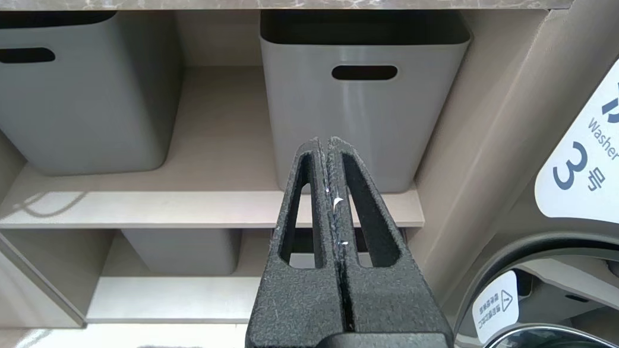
The camera depth at the washer at pixel (608, 146) is 27 centimeters.
The 3D distance between the washer at pixel (608, 146) and the spot at (444, 197) comes to 29 centimeters.
Of the two, the spot at (603, 245) and the spot at (444, 197), the one nearest the camera is the spot at (603, 245).
In the comparison between the spot at (95, 295) and the spot at (482, 220), the closer to the camera is the spot at (482, 220).
The depth of the spot at (37, 30) is 45 centimeters.
